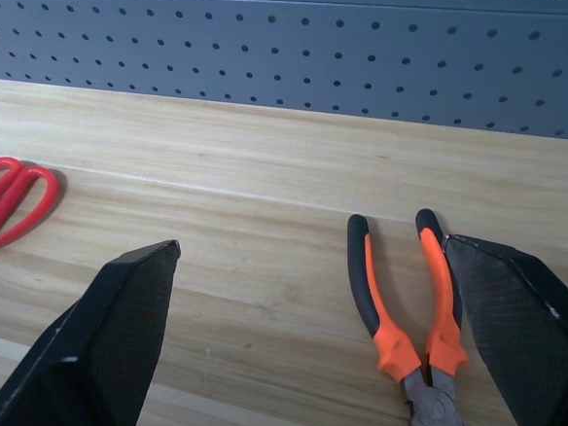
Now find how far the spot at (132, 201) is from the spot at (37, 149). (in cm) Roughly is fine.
11 centimetres
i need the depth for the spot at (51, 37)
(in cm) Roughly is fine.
32 centimetres
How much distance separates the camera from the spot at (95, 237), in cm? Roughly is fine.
26 centimetres
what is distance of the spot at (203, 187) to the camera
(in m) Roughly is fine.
0.28 metres
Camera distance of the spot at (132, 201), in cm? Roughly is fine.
27 centimetres
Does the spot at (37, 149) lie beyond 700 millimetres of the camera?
No
